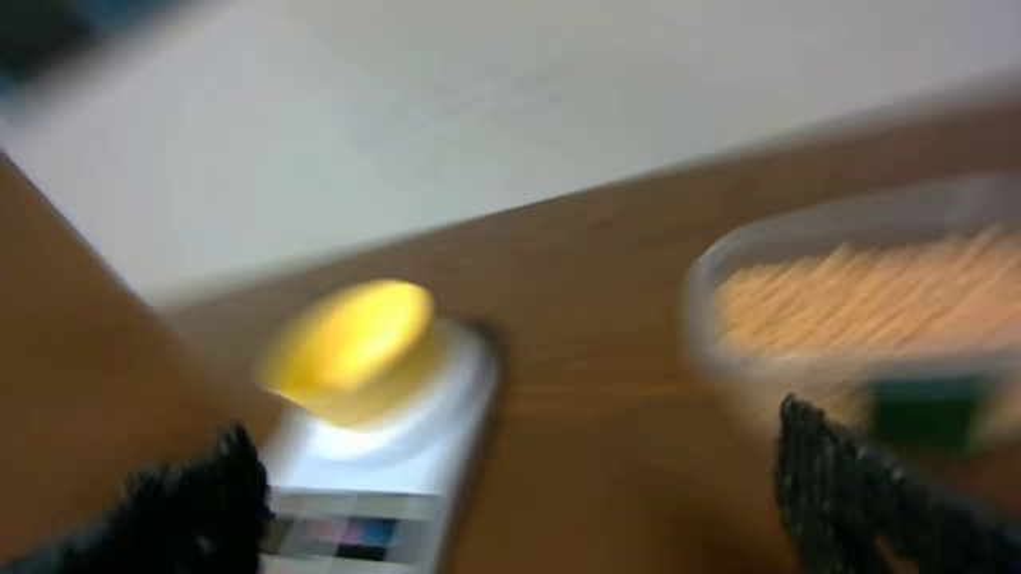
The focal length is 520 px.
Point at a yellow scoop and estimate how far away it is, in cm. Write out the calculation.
Position in the image: (353, 381)
Edges: (288, 398), (431, 312)
Size in the image = √((431 − 288)² + (398 − 312)²) = 167 px
Real size ≈ 10.5 cm
Distance = focal length × real size / size in the image = 520 × 10.5 / 167 = 32.7 cm
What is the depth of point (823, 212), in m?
0.420
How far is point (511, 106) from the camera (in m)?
0.583
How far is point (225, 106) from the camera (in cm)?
68.0
